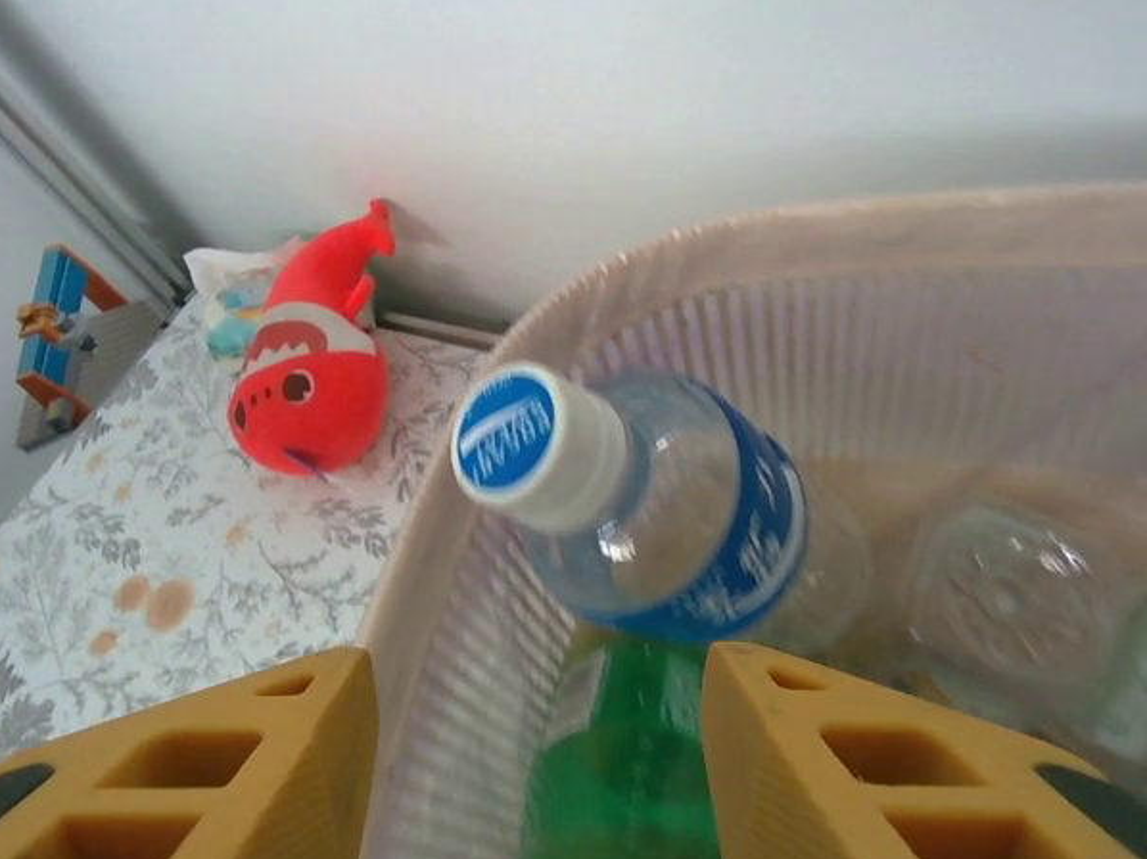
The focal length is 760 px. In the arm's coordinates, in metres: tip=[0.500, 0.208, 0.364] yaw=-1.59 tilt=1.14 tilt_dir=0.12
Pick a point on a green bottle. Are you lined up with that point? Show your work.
Green bottle: at (620, 775)
Going straight down, the gripper lands at: (671, 828)
Gap right in the picture: about -0.010 m
Gap up in the picture: about 0.012 m
Picture right, in the arm's axes = (cos(yaw), sin(yaw)) = (cos(-1.59), sin(-1.59)) = (-0.019, -1.000)
Picture up, in the arm's axes = (-sin(yaw), cos(yaw)) = (1.000, -0.019)
Move = gap right * picture right + gap up * picture up = -0.010 * (-0.019, -1.000) + 0.012 * (1.000, -0.019) = (0.012, 0.010) m
Goal = tip + move = (0.500, 0.208) + (0.012, 0.010) = (0.512, 0.218) m
Length of the move = sqrt(0.012^2 + 0.010^2) = 0.016 m
Lined up (within 0.02 m)? 0.016 < 0.02, so yes
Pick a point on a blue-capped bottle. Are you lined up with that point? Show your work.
Blue-capped bottle: at (649, 507)
Going straight down, the gripper lands at: (671, 828)
Gap right in the picture: about 0.010 m, ignoring height (the point only appears left of the landing spot because of the viewpoint)
Gap up in the picture: about 0.051 m
Picture right, in the arm's axes = (cos(yaw), sin(yaw)) = (cos(-1.59), sin(-1.59)) = (-0.019, -1.000)
Picture up, in the arm's axes = (-sin(yaw), cos(yaw)) = (1.000, -0.019)
Move = gap right * picture right + gap up * picture up = 0.010 * (-0.019, -1.000) + 0.051 * (1.000, -0.019) = (0.051, -0.011) m
Goal = tip + move = (0.500, 0.208) + (0.051, -0.011) = (0.551, 0.197) m
Length of the move = sqrt(0.051^2 + (-0.011)^2) = 0.052 m
Lined up (within 0.02 m)? 0.052 >= 0.02, so no
